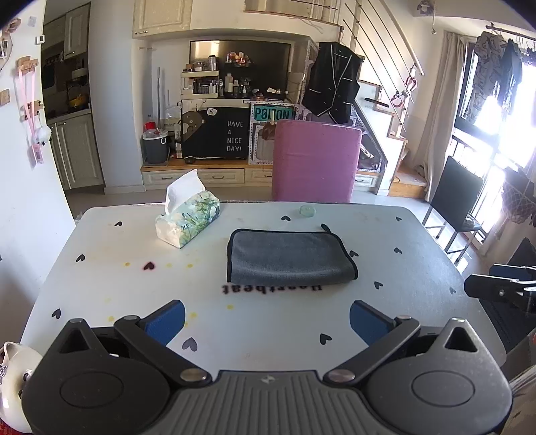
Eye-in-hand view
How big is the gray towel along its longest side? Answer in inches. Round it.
11in.
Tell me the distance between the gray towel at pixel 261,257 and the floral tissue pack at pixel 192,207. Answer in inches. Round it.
8in.
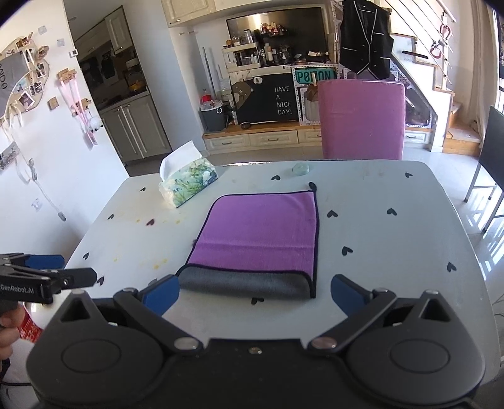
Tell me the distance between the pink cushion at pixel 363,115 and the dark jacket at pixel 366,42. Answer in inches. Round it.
25in.
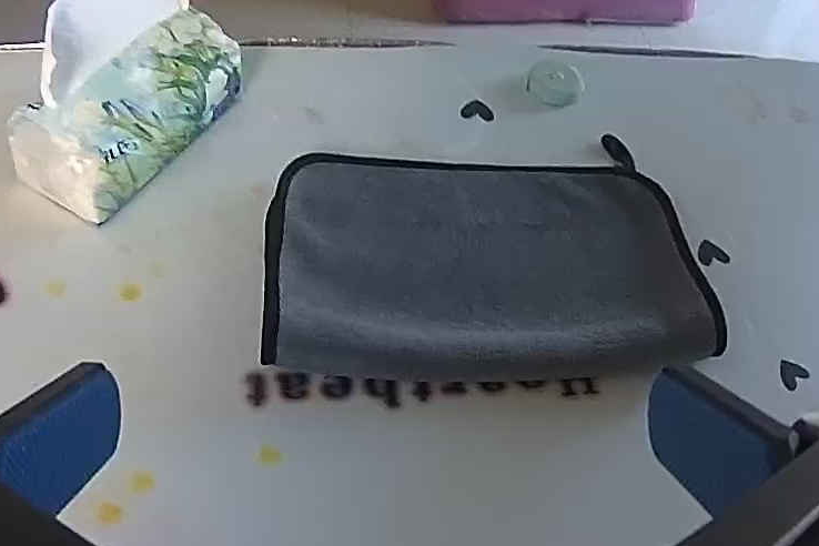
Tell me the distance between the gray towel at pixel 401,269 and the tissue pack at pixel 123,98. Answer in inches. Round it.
9in.
